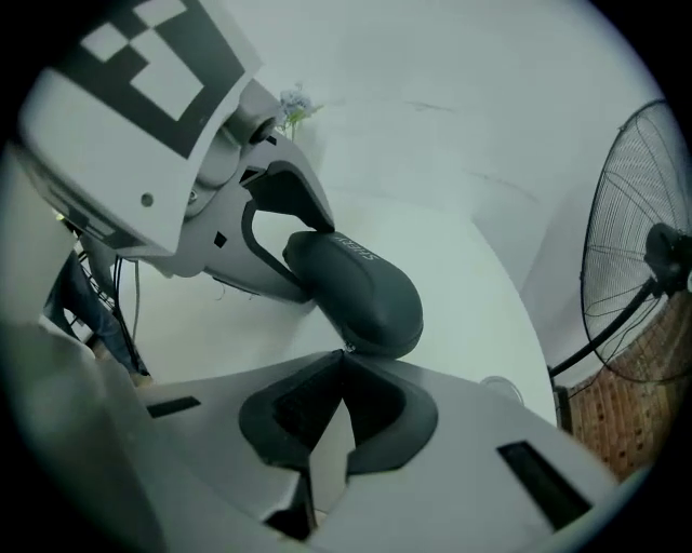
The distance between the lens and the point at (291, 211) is 15 centimetres.
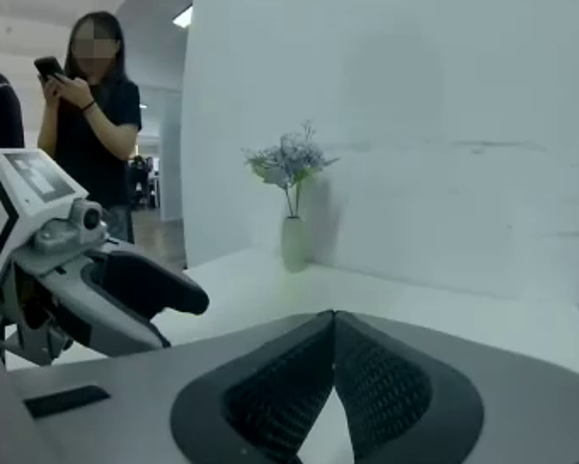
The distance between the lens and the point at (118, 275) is 22 centimetres.
